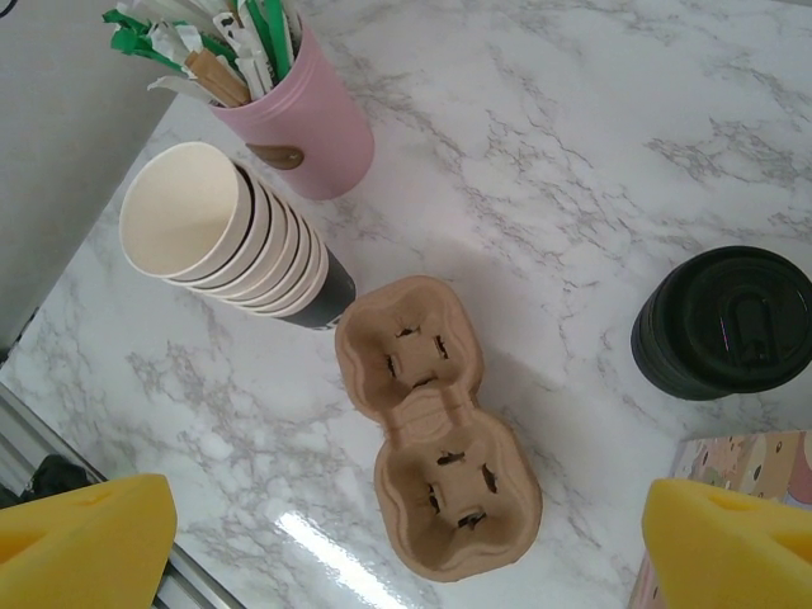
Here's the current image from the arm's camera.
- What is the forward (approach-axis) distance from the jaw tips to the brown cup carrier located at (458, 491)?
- 0.22 m from the fingertips.
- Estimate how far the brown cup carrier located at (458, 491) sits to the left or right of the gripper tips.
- Probably 0.04 m right.
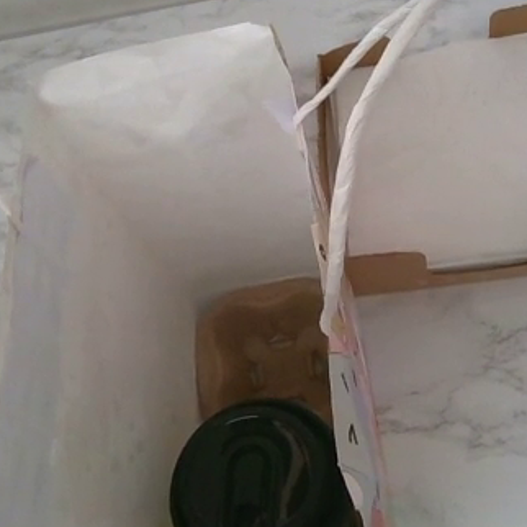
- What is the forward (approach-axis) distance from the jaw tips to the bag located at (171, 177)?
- 0.25 m from the fingertips.
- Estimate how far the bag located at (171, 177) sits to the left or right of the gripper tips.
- Probably 0.05 m left.
